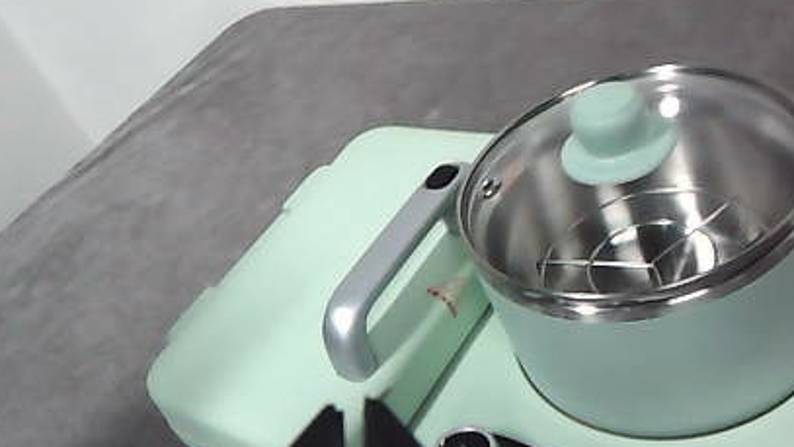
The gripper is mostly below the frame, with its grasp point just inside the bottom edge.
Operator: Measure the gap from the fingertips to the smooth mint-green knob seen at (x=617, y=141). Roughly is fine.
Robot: 286 mm
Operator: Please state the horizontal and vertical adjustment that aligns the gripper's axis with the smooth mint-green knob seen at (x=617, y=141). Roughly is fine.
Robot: 115 mm to the right, 32 mm down
